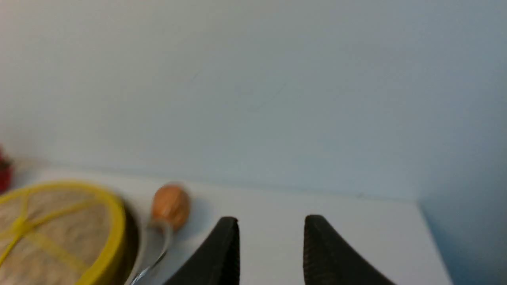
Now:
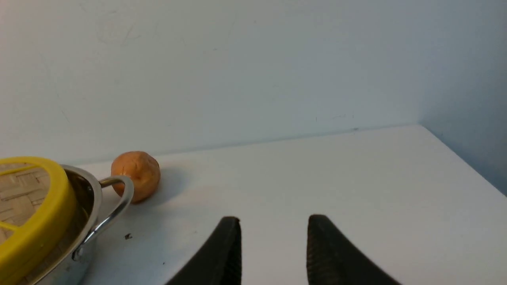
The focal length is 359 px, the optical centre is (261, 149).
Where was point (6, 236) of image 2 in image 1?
[80, 271]
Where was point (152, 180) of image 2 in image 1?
[185, 218]
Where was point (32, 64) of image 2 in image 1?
[101, 97]
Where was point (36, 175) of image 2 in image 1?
[101, 213]
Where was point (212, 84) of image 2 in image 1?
[247, 139]
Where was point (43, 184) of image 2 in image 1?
[106, 224]
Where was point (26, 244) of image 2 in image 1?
[94, 280]
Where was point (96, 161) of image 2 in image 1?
[136, 178]
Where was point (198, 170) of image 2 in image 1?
[222, 209]
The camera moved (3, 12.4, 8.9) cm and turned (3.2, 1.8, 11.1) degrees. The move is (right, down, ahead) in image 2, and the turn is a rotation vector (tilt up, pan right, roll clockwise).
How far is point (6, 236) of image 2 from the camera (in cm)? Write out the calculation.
In image 1: (80, 271)
Lens distortion: small
Without the rotation = (80, 271) rotated by (-3.2, -1.8, -11.1) degrees = (91, 331)
Parallax in y = 331 - 236 = 95 px
Pixels from centre = 331 - 149 = 182 px
Depth = (focal length * move down - pixels from centre * move ahead) / parallax = (359 * 12.4 - 182 * 8.9) / 95 = (4451.6 - 1619.8) / 95 = 2831.8 / 95 = 29.8 cm
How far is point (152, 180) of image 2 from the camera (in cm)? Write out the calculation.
In image 1: (185, 218)
Lens distortion: small
Without the rotation = (185, 218) rotated by (-3.2, -1.8, -11.1) degrees = (189, 254)
Parallax in y = 254 - 180 = 74 px
Pixels from centre = 254 - 149 = 105 px
Depth = (focal length * move down - pixels from centre * move ahead) / parallax = (359 * 12.4 - 105 * 8.9) / 74 = (4451.6 - 934.5) / 74 = 3517.1 / 74 = 47.5 cm
